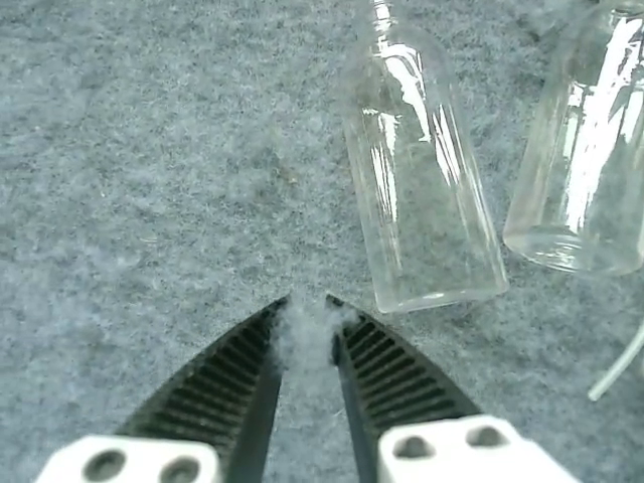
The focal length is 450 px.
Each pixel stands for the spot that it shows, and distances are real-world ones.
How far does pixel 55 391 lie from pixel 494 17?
8.90 inches

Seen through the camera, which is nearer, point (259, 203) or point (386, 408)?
point (386, 408)

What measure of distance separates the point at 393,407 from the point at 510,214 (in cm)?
11.0

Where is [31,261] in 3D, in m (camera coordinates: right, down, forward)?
(-0.109, 0.008, 0.172)

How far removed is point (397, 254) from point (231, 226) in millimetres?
64

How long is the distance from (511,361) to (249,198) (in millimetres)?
114

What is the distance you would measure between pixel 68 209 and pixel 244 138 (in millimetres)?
73

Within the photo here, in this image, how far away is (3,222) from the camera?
17.5cm

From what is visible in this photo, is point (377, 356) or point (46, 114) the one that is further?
point (46, 114)

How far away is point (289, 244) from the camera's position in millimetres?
173

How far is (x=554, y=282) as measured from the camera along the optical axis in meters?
0.170

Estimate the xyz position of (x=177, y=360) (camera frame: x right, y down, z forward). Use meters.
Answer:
(-0.052, 0.043, 0.165)

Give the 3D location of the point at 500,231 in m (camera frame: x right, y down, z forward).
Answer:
(0.068, -0.003, 0.173)

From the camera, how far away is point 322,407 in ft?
0.527

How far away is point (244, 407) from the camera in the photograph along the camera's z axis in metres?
0.092

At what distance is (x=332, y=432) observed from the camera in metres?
0.159

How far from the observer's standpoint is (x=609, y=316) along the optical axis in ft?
0.549

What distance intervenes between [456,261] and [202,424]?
0.380 feet

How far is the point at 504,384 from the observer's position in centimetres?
16.3

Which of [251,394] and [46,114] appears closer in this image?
[251,394]

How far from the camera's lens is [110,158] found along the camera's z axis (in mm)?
180
